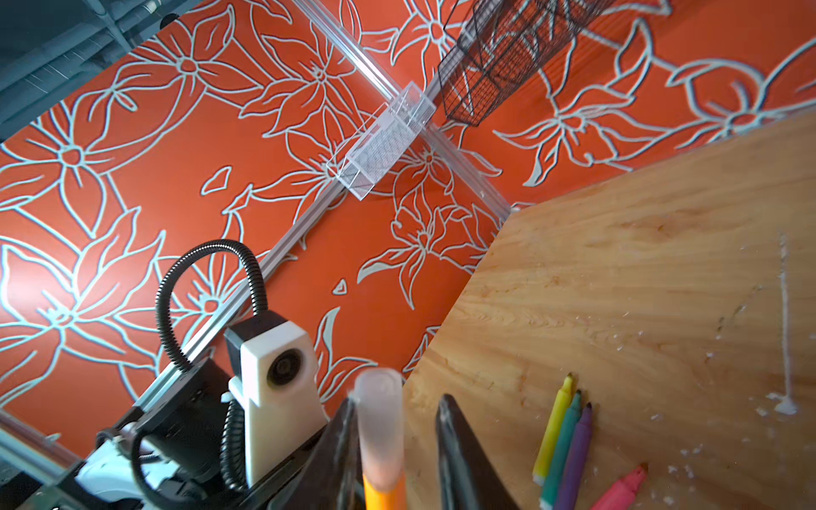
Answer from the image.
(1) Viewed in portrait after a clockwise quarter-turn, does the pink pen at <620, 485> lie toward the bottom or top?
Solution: Bottom
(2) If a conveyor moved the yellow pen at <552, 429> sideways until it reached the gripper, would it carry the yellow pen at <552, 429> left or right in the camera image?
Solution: Left
